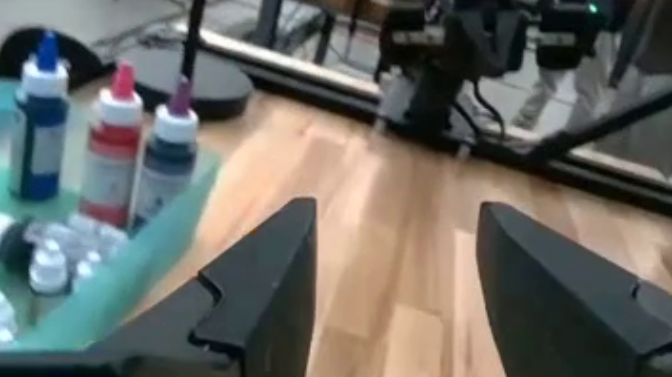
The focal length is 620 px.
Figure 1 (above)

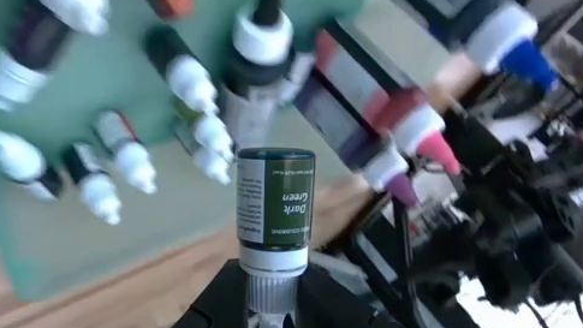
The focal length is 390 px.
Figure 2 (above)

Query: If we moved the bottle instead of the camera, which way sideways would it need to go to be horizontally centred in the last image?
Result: Right
